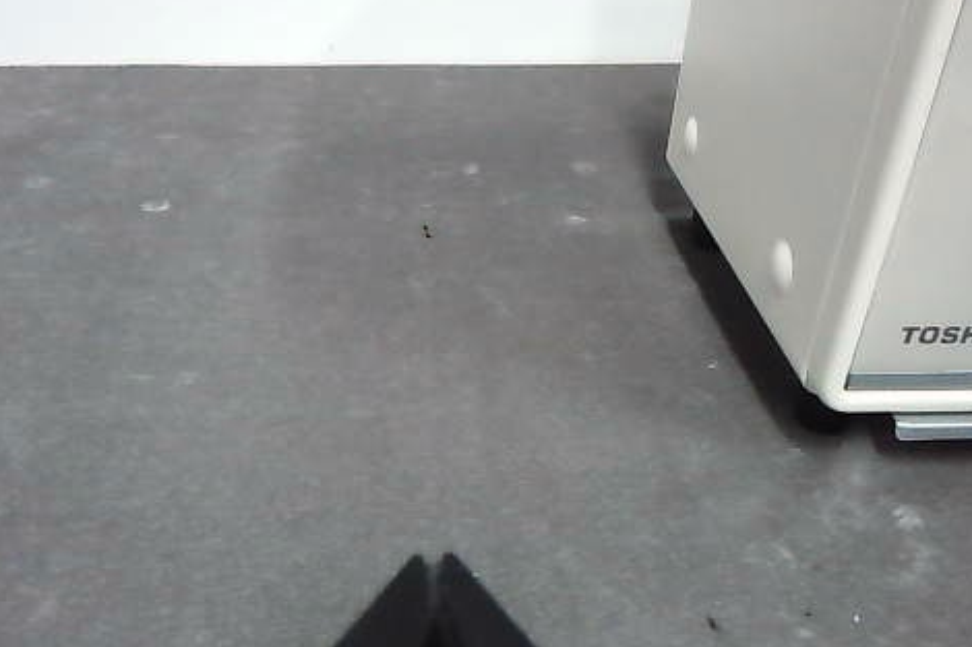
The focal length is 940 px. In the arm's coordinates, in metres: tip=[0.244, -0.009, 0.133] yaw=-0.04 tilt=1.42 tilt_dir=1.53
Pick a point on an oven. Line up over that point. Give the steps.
Oven: at (834, 104)
Spot straight below the gripper: below the image
Gap right in the image ≈ 0.121 m
Gap up in the image ≈ 0.199 m
Image right, in the arm's axes = (cos(yaw), sin(yaw)) = (cos(-0.04), sin(-0.04)) = (0.999, -0.040)
Image up, in the arm's axes = (-sin(yaw), cos(yaw)) = (0.040, 0.999)
Move = gap right * image right + gap up * image up = 0.121 * (0.999, -0.040) + 0.199 * (0.040, 0.999) = (0.129, 0.194) m
Goal = tip + move = (0.244, -0.009) + (0.129, 0.194) = (0.373, 0.185) m
Distance to move = sqrt(0.129^2 + 0.194^2) = 0.233 m
Lined up already (within 0.02 m)? 0.233 >= 0.02, so no
